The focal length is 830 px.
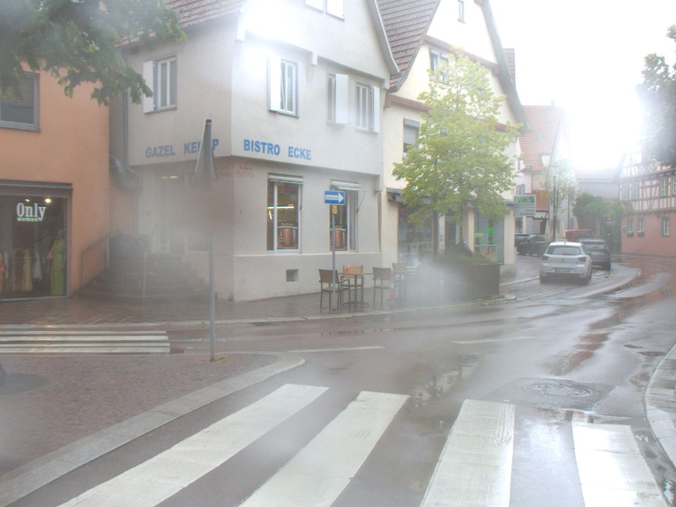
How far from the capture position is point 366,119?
25535 mm

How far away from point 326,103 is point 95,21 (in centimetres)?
1568

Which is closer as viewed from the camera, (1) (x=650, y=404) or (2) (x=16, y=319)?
(1) (x=650, y=404)

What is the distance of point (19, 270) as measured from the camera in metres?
21.9

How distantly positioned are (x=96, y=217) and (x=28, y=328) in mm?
6551

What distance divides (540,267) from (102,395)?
82.6ft

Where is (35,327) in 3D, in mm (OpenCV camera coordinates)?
(-5844, 1370, 15654)

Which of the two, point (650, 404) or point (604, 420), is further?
point (650, 404)

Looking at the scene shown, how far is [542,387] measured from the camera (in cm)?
971

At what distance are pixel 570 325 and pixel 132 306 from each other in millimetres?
9616

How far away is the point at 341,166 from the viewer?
79.0 feet

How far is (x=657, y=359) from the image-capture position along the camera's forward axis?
1179 cm

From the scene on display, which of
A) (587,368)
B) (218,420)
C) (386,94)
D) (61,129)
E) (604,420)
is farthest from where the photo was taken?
(386,94)

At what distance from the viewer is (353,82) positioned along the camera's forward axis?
24.6m

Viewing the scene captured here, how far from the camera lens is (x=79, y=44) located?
30.6 feet

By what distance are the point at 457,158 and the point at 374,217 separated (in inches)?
181

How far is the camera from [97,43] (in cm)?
778

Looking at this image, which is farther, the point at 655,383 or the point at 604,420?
the point at 655,383

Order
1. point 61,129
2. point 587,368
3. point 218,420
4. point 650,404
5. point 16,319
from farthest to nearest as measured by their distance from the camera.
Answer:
point 61,129 → point 16,319 → point 587,368 → point 650,404 → point 218,420

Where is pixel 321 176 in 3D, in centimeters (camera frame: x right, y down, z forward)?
(-48, -209, 2360)

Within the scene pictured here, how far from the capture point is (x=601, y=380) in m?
9.89

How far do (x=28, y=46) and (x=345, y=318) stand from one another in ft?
35.1

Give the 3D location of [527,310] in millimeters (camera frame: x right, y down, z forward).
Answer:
(4202, 1220, 18749)
